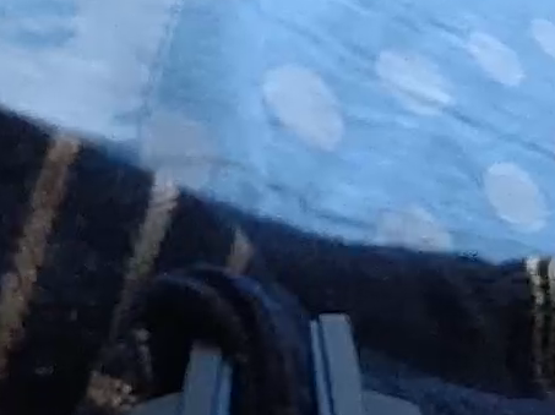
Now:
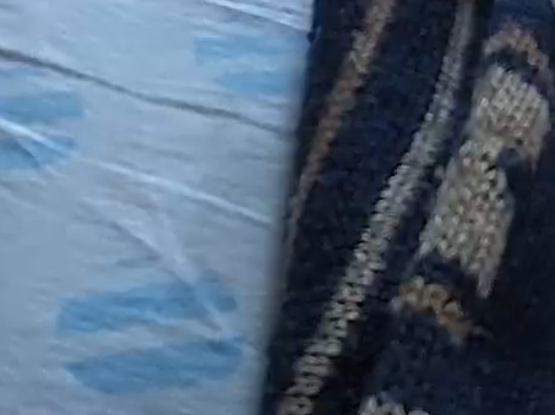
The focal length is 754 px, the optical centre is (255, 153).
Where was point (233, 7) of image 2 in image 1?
out of view
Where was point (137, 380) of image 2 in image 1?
out of view
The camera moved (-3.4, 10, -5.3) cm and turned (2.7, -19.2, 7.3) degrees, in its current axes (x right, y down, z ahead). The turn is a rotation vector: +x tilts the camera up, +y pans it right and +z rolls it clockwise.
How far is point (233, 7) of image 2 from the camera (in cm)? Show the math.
In image 1: out of view, so can't triangulate
Depth ≈ 17.4 cm
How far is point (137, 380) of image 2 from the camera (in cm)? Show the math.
In image 1: out of view, so can't triangulate
Depth ≈ 11.4 cm
